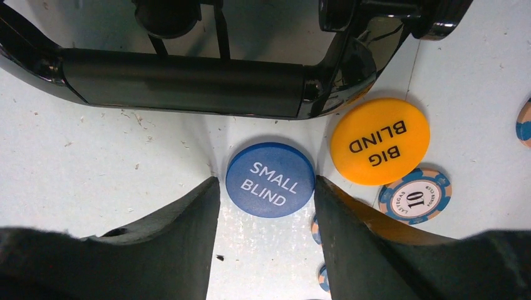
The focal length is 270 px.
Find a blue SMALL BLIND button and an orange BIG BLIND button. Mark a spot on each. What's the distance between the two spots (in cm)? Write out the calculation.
Blue SMALL BLIND button: pixel (270, 173), depth ≈ 14.1 cm
Orange BIG BLIND button: pixel (381, 137), depth ≈ 13.3 cm
Difference in the image plane ≈ 5.8 cm
Depth difference = 14.1 - 13.3 = 0.8 cm
Straight-line distance = √(difference in the image plane² + depth difference²) = √(5.8² + 0.8²) = 5.9 cm
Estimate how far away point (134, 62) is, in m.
0.098
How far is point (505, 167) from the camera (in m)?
0.144
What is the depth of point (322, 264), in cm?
18.5
